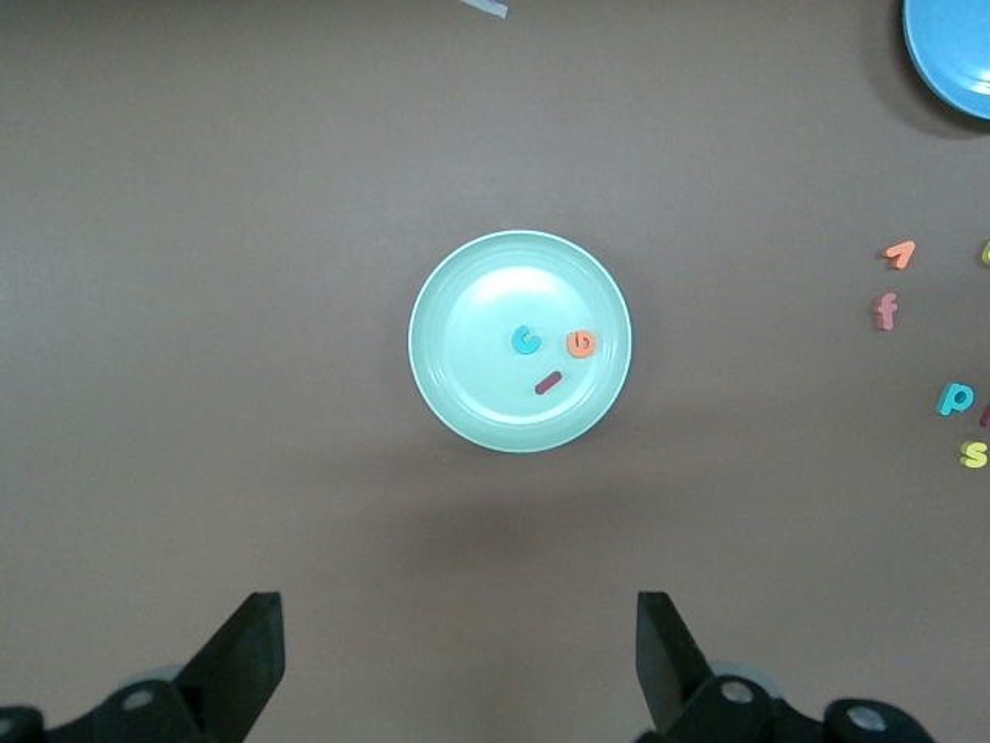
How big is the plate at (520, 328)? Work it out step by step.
Physical size: about 19.7 cm
Edges: (409, 341), (631, 341)
Apparent size = 631 - 409 = 222 px
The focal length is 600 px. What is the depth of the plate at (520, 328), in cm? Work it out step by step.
Distance from the camera = focal length * physical size / apparent size = 600 * 19.7 / 222 = 53.2 cm
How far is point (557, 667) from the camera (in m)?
0.594
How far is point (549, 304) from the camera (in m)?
0.547
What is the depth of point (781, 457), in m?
0.566
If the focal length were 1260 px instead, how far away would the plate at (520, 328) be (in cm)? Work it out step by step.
Distance from the camera = focal length * physical size / apparent size = 1260 * 19.7 / 222 = 111.8 cm
